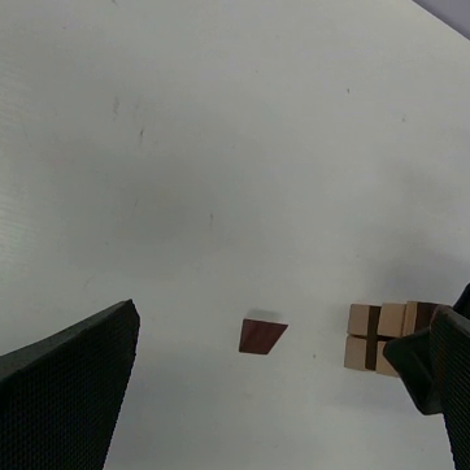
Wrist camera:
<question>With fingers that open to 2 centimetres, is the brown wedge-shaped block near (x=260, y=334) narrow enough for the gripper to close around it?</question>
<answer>no</answer>
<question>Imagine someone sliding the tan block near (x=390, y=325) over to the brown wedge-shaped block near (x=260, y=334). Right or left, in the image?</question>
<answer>left</answer>
